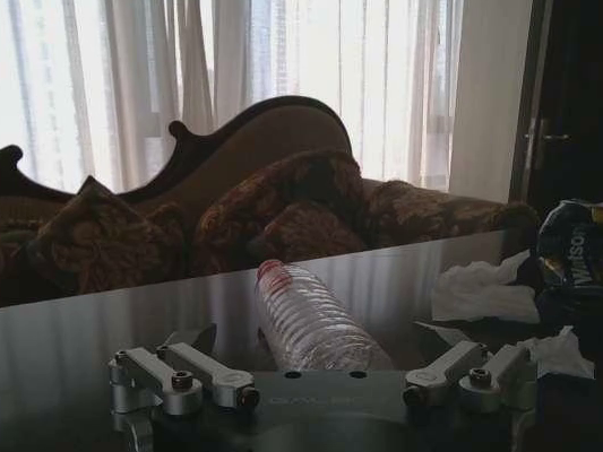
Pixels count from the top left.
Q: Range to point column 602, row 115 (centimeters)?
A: 215.2 cm
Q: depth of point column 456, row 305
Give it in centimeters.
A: 42.2 cm
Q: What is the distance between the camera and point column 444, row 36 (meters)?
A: 2.942 m
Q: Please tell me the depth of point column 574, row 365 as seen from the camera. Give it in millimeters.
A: 325 mm
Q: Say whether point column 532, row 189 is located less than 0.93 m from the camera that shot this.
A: no
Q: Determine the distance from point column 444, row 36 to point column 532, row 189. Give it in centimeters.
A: 135.9 cm
